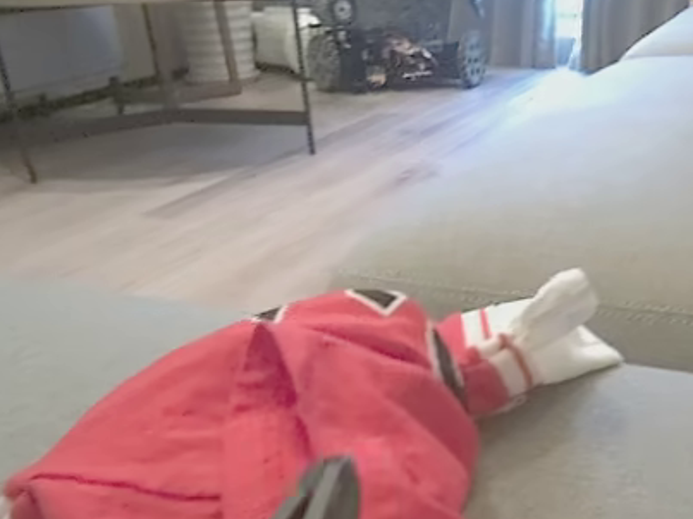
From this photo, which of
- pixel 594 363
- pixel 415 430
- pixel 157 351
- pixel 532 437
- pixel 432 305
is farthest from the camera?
pixel 432 305

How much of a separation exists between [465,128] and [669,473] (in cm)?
249.4

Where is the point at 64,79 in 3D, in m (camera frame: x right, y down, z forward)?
(-0.824, -0.519, 2.887)

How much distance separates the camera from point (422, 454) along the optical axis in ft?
0.828

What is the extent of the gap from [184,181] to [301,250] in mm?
664

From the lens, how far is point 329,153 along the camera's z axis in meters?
2.508

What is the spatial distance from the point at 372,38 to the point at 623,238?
2.975 metres

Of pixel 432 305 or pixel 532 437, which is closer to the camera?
pixel 532 437

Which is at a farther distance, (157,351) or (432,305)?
(432,305)

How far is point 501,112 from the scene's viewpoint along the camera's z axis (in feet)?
9.756

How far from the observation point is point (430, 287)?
0.650 meters

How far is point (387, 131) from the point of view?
2.733 meters

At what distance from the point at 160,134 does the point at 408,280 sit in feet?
7.577

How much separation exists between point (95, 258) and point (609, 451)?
1.589 metres

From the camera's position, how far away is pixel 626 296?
58.6 cm

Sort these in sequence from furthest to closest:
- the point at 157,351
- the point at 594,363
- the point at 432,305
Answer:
the point at 432,305, the point at 157,351, the point at 594,363

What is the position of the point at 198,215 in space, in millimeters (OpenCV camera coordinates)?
(-318, -88, 2032)

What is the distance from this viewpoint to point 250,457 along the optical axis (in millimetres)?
242

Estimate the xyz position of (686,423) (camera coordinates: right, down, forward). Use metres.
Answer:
(0.145, 0.069, 0.342)

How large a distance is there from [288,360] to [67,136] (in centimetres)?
272.6

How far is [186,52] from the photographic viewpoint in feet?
11.735

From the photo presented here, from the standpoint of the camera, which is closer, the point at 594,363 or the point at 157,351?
the point at 594,363

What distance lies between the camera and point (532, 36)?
3779 mm
